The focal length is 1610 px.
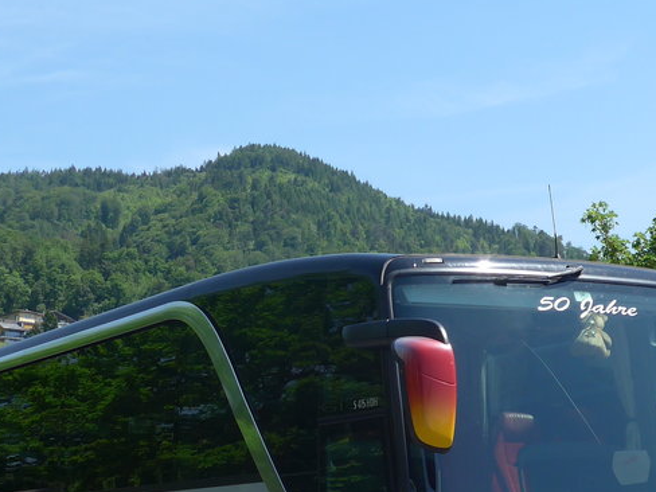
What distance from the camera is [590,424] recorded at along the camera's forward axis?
8.34 metres

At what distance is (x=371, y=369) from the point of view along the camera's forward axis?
8.34 meters

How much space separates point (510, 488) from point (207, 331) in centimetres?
295

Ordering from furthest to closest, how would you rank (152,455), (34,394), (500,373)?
(34,394) > (152,455) > (500,373)

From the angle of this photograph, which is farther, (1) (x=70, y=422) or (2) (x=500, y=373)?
(1) (x=70, y=422)

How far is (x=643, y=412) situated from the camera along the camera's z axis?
857 centimetres

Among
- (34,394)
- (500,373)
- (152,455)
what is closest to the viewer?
(500,373)

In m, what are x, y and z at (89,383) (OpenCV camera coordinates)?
(-1.76, 1.03, 12.02)

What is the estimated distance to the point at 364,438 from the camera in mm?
8266

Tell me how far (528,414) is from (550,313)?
678 millimetres

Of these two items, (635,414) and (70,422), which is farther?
(70,422)

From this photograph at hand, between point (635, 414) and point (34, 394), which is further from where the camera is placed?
point (34, 394)

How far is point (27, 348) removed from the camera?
13.7m

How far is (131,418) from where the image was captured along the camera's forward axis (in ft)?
36.8

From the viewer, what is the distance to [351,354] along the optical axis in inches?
336

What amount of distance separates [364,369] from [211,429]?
1.92m

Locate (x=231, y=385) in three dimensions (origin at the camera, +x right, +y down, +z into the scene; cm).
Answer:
(-59, 85, 982)

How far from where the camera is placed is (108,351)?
466 inches

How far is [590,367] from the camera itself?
853cm

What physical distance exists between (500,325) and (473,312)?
0.53 feet

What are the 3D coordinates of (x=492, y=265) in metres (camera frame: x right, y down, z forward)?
(0.89, 0.10, 8.71)

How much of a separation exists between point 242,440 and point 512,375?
6.63ft

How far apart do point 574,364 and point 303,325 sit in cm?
160
